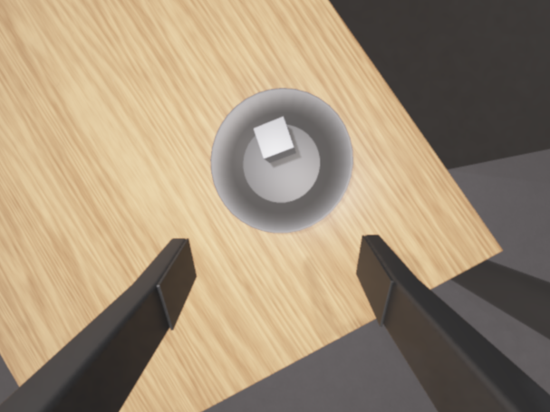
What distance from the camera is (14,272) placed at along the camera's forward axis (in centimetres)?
42.1

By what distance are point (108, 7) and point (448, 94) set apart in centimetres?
84.0

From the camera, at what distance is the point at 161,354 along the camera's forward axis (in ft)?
1.246

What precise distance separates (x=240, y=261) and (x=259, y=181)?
123 mm

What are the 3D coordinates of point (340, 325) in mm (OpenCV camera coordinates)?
(93, 172, 331)

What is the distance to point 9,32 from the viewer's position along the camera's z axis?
0.401 meters

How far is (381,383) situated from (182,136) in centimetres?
125.0

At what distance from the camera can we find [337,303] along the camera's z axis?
1.084ft

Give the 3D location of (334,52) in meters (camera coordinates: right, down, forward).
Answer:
(0.081, -0.209, 0.318)

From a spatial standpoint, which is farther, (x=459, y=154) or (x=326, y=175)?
(x=459, y=154)

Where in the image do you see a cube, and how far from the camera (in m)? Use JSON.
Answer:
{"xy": [275, 140], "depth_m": 0.291}

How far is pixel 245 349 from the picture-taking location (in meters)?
0.356

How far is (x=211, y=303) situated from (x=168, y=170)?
0.714 feet

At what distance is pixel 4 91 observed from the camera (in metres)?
0.408

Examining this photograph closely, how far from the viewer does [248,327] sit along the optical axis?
354 mm

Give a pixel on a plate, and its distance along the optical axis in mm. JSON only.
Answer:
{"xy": [289, 178], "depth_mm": 330}

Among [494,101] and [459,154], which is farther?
[459,154]

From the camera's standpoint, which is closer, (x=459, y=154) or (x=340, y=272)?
(x=340, y=272)

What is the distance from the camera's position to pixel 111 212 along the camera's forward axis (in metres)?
0.384
